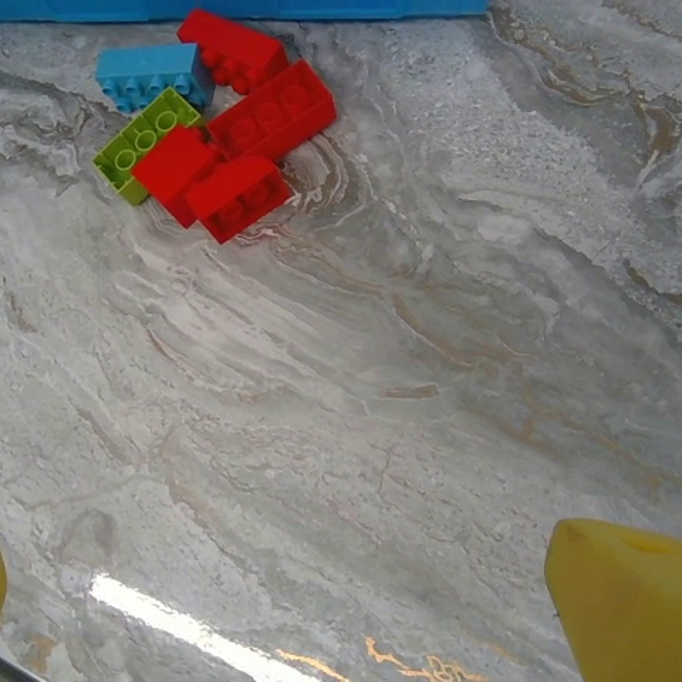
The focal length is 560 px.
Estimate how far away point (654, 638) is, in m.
0.070
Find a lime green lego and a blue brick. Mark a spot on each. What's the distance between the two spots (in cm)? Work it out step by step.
Lime green lego: pixel (168, 110), depth ≈ 32.5 cm
Blue brick: pixel (132, 74), depth ≈ 31.7 cm
Gap in the image plane ≈ 2.6 cm
Depth gap = 32.5 − 31.7 = 0.8 cm
Straight-line distance = √(gap in the image plane² + depth gap²) = √(2.6² + 0.8²) = 2.7 cm
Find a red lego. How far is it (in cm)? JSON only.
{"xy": [240, 56], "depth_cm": 29.9}
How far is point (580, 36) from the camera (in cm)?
28.2
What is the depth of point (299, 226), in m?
0.300
